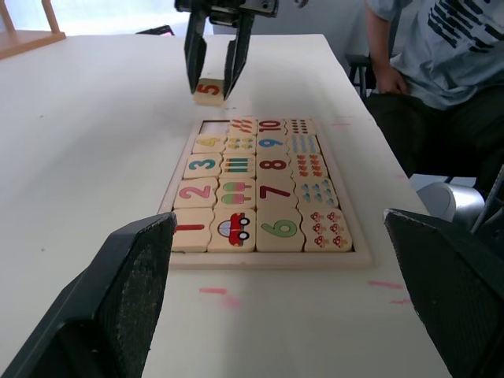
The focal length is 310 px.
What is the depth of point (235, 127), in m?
0.309
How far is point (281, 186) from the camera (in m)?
0.226
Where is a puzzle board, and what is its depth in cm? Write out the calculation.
Location: (256, 194)
Endpoints: (165, 193), (346, 193)
Span in pixels = 346 - 165 = 181 px
Real span ≈ 13.0 cm
Depth = focal length · real span / span in pixels = 310 · 13.0 / 181 = 22.3 cm
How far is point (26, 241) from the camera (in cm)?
18.6
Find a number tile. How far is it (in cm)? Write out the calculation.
Location: (279, 224)
Endpoints: (257, 229), (300, 229)
Span in pixels = 300 - 257 = 43 px
Real span ≈ 2.6 cm
Depth = focal length · real span / span in pixels = 310 · 2.6 / 43 = 18.7 cm
